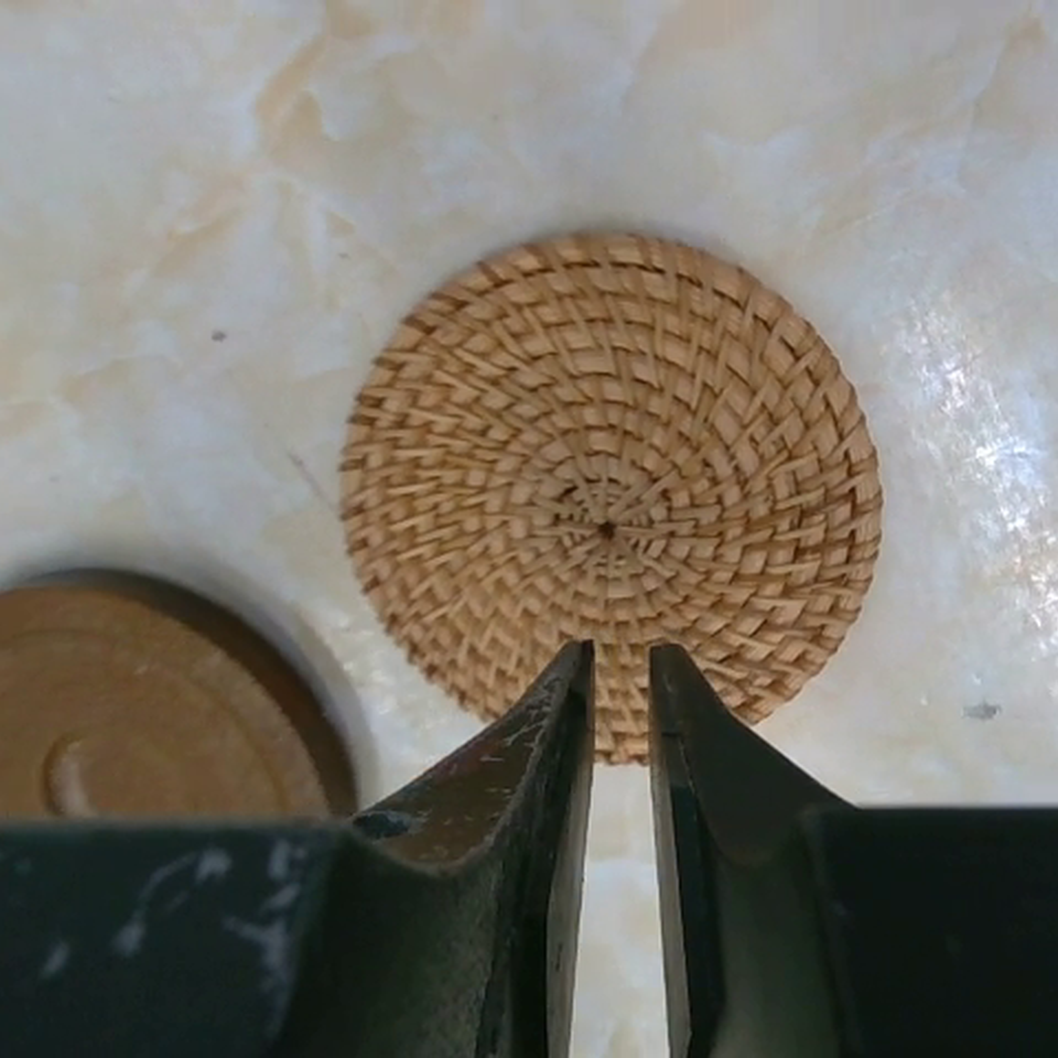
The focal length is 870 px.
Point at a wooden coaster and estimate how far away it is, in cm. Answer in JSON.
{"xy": [102, 695], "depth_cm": 19.0}
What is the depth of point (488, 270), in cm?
16.1
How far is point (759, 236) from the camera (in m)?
0.156
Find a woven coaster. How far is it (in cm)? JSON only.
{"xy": [607, 446], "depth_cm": 16.7}
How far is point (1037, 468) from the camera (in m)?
0.162
